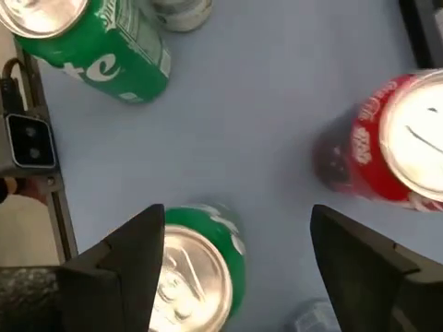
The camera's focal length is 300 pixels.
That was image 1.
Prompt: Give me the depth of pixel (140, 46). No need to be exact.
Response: about 19 cm

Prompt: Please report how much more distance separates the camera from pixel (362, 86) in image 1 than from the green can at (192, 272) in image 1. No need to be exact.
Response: about 12 cm

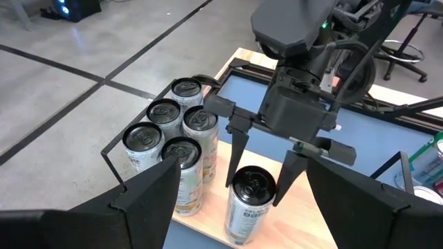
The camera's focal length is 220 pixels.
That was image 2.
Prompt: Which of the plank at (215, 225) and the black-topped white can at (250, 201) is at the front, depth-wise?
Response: the black-topped white can

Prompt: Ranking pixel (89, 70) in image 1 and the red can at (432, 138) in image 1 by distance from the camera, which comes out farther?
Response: pixel (89, 70) in image 1

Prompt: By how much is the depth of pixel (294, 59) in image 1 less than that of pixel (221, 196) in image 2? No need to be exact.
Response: 18 cm

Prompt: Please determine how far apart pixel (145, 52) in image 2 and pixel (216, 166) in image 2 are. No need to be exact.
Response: about 241 cm

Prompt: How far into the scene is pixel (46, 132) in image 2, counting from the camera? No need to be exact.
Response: about 163 cm

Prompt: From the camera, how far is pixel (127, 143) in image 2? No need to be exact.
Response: about 32 cm

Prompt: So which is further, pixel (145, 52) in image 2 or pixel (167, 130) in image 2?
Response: pixel (145, 52) in image 2

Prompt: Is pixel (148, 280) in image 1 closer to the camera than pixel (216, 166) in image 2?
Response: yes

